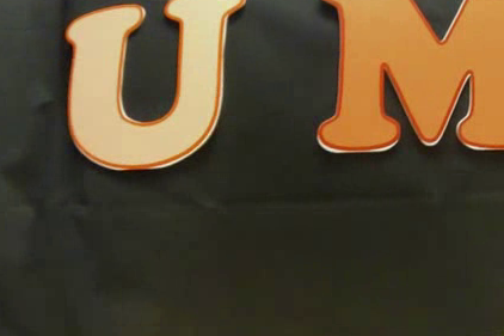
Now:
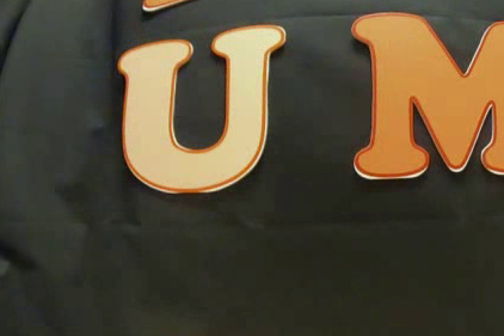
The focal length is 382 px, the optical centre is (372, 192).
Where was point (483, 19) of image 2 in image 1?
out of view
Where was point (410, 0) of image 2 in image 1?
out of view
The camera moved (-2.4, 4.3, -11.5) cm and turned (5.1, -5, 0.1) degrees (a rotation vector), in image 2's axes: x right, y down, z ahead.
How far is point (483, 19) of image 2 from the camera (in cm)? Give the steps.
Match in image 1: out of view, so can't triangulate
Estimated depth ≈ 69.5 cm
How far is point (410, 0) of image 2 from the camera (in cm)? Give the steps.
Match in image 1: out of view, so can't triangulate
Estimated depth ≈ 67.9 cm
